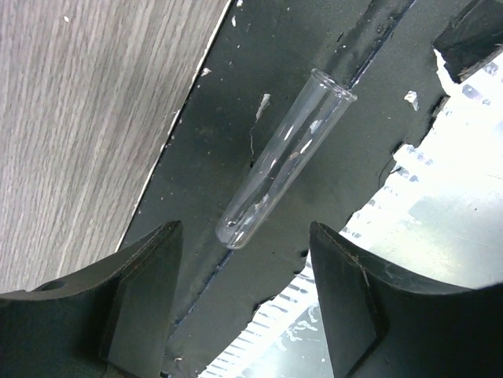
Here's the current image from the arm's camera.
In reality, the test tube is 0.8 in wide.
In camera coordinates, the test tube has a depth of 5.5 in.
The estimated length of the test tube is 4.2 in.
